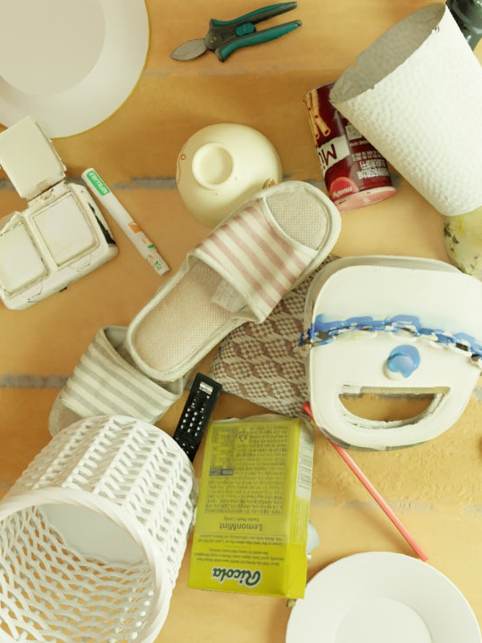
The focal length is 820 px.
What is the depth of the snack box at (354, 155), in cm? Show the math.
Opposite edges: (329, 83), (364, 207)
Physical size ≈ 13.3 cm
Apparent size = √((364 - 329)² + (207 - 83)²) = 129 px
Depth = focal length · physical size / apparent size = 820 · 13.3 / 129 = 84.5 cm
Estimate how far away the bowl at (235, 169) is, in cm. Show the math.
Opposite edges: (181, 198), (268, 139)
Physical size ≈ 11.1 cm
Apparent size = √((268 - 181)² + (198 - 139)²) = 105 px
Depth = focal length · physical size / apparent size = 820 · 11.1 / 105 = 86.7 cm
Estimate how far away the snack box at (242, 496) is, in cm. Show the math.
Opposite edges: (267, 415), (245, 594)
Physical size ≈ 18.5 cm
Apparent size = √((267 - 245)² + (594 - 415)²) = 180 px
Depth = focal length · physical size / apparent size = 820 · 18.5 / 180 = 84.3 cm
